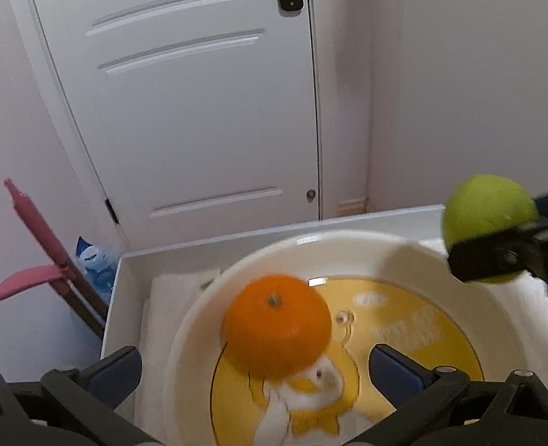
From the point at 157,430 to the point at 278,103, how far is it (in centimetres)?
102.6

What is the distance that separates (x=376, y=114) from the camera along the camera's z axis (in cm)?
109.4

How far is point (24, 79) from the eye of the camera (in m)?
0.76

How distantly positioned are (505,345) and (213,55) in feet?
3.26

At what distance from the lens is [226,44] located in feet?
3.03

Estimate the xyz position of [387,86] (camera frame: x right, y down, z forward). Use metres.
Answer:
(0.335, -0.407, 0.964)

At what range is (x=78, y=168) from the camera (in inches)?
41.55

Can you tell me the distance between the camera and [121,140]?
1.04 metres

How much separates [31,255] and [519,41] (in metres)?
1.11

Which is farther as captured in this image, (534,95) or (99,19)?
(99,19)

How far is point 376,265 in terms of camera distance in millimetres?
233

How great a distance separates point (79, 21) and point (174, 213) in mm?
757

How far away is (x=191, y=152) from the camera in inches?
44.33

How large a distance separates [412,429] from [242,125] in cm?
109.9

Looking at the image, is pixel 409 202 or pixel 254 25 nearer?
pixel 254 25

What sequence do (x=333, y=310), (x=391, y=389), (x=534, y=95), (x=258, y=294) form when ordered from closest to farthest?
1. (x=391, y=389)
2. (x=258, y=294)
3. (x=333, y=310)
4. (x=534, y=95)

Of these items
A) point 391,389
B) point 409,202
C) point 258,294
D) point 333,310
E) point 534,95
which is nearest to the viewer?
point 391,389

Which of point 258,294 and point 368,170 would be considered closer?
point 258,294

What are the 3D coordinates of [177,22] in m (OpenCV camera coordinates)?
(-0.255, -0.564, 0.854)

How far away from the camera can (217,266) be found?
24.6 cm

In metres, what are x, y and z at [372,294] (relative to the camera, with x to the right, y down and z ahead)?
(0.066, 0.046, 0.228)

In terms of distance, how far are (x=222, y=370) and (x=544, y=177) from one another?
0.55m

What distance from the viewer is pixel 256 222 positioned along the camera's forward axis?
136.7 cm
